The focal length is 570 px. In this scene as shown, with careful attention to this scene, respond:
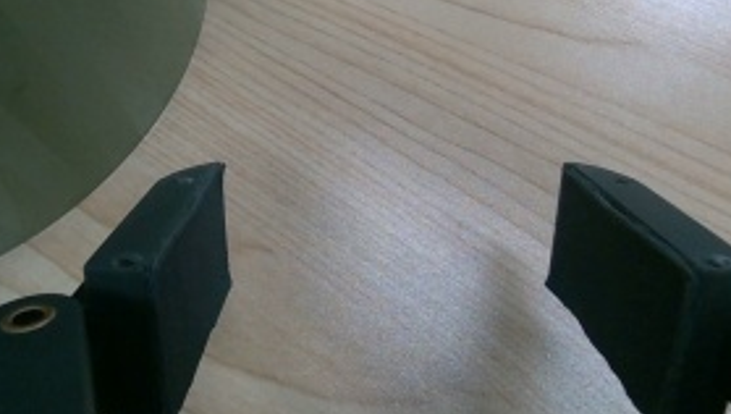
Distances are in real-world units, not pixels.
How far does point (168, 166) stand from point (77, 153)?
0.070 ft

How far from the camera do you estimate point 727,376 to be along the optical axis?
0.235 feet

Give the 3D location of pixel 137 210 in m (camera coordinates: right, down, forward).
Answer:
(-0.032, 0.000, 0.079)

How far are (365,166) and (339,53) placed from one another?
0.033 m

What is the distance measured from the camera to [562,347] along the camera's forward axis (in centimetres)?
12.1

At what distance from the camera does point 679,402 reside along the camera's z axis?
0.073 meters

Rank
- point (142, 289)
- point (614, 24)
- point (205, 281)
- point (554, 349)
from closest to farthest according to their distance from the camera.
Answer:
point (142, 289) → point (205, 281) → point (554, 349) → point (614, 24)

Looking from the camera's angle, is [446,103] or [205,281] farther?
[446,103]

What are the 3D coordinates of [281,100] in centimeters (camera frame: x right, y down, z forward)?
(-2.1, -2.7, 14.0)

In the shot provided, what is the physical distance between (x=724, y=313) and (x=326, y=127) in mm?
92

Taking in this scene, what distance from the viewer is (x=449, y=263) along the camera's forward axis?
0.415 ft

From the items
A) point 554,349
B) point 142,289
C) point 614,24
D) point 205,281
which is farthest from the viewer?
point 614,24

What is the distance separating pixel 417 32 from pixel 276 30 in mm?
37

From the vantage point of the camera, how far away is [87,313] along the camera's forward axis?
0.216 feet

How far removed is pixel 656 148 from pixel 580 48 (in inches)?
1.24

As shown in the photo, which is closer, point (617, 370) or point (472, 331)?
point (617, 370)

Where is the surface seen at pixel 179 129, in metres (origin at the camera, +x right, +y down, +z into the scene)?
(-0.046, -0.019, 0.137)

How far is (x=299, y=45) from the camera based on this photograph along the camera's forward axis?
0.478 ft

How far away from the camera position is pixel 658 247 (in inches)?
2.85

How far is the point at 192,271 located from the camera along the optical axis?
0.262 feet

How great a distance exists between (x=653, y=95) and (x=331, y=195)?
0.084 metres

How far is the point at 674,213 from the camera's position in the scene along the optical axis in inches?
3.13

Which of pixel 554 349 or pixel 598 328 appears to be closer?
pixel 598 328
